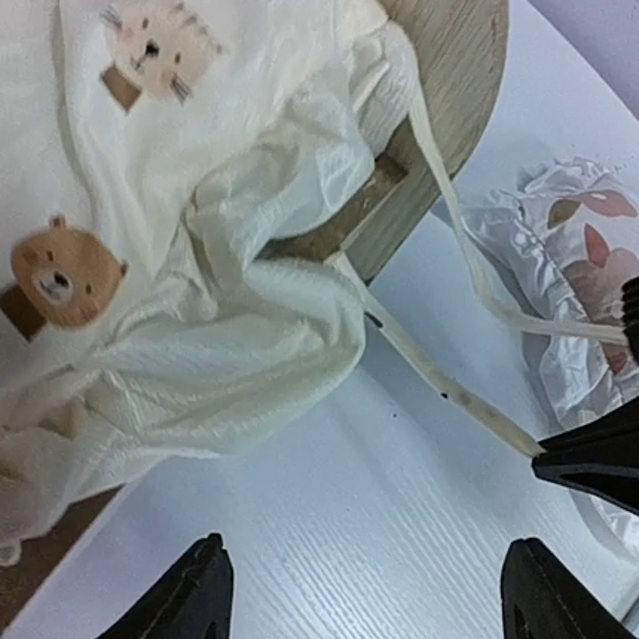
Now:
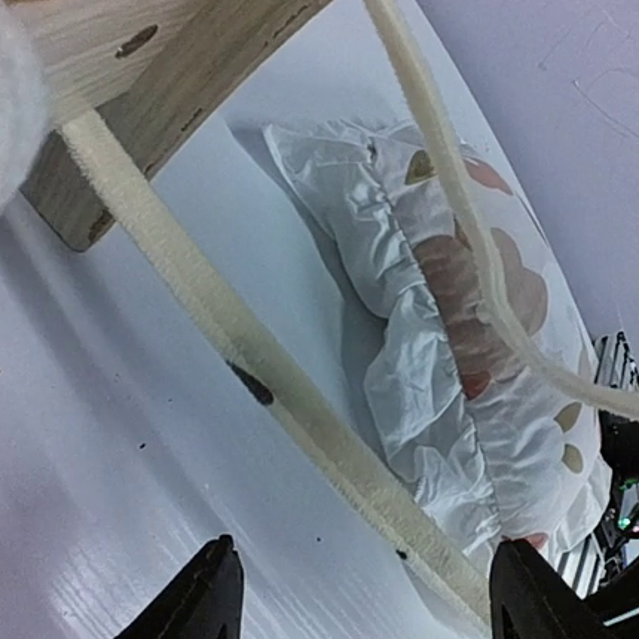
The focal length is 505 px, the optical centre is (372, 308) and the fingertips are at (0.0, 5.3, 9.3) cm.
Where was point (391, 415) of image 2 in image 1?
[558, 389]
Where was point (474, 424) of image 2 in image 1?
[620, 392]
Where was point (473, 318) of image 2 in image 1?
[609, 316]
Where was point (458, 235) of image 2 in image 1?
[590, 259]
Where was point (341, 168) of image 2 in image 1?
[504, 225]
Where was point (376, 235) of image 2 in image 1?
[536, 266]
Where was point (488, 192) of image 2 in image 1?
[611, 221]
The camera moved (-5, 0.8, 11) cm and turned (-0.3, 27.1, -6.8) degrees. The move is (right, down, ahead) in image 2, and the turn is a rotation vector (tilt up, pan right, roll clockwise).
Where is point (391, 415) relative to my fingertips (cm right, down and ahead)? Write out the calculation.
In image 1: (558, 389)
Lens distortion: too large to triangulate
Depth by eye ≈ 22.7 cm
Right of the camera = (x - centre x) * depth / focal length = (391 - 372) * 22.7 / 505 = 0.9 cm
Down from the camera = (y - centre y) * depth / focal length = (415 - 308) * 22.7 / 505 = 4.8 cm
Offset = (right, down, depth) - fingertips = (0.9, 4.8, 22.7) - (0.0, 5.3, 9.3) = (0.9, -0.5, 13.4) cm
Would closing now pinch that exact spot? no
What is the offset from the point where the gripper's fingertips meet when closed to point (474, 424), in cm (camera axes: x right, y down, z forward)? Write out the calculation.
In image 1: (620, 392)
Lens distortion: too large to triangulate
Depth by eye ≈ 24.3 cm
Right of the camera ≈ 5.1 cm
Down from the camera ≈ 5.7 cm
Offset = (right, down, depth) - fingertips = (5.1, 5.7, 24.3) - (0.0, 5.3, 9.3) = (5.1, 0.4, 15.0) cm
Would closing now pinch that exact spot? no
